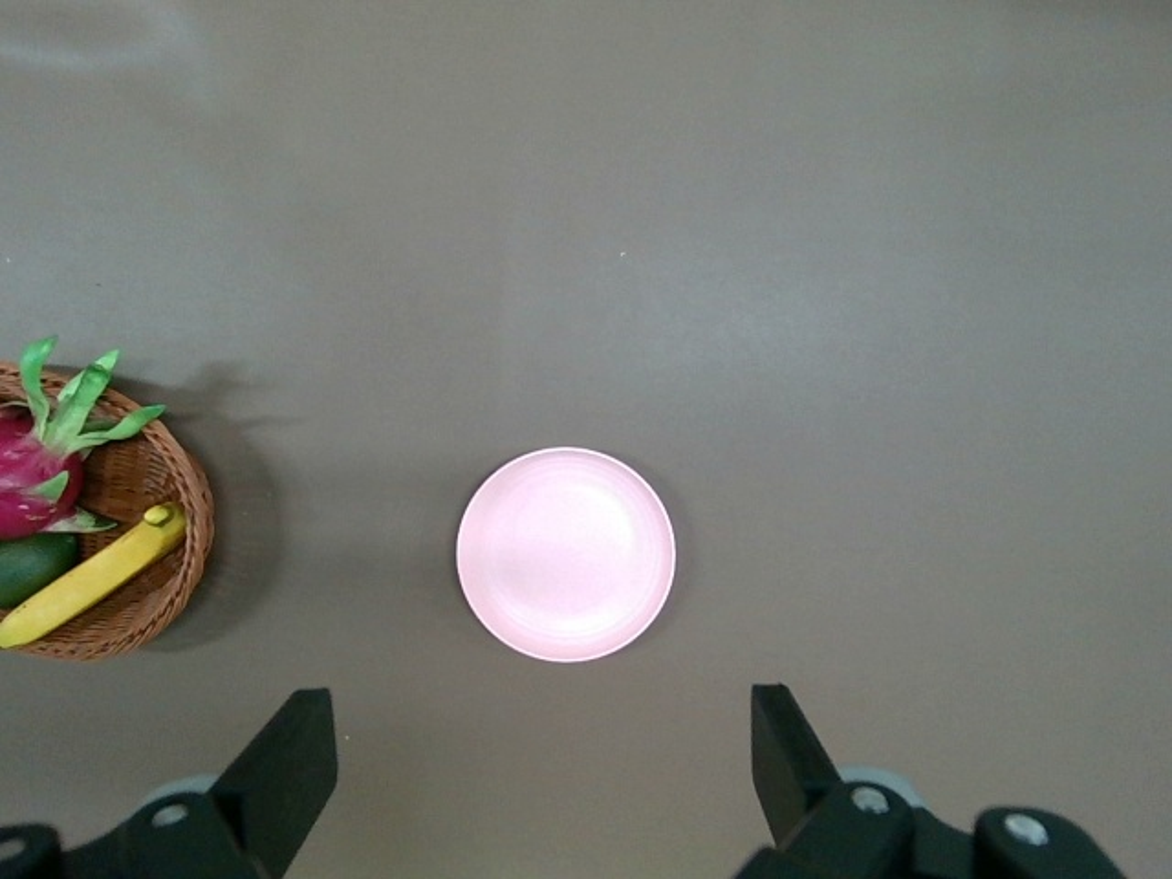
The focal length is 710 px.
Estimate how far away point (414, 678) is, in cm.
67.6
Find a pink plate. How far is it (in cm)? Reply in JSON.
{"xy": [568, 555], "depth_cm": 65.4}
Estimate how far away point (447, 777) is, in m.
0.684
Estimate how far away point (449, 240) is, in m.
0.642
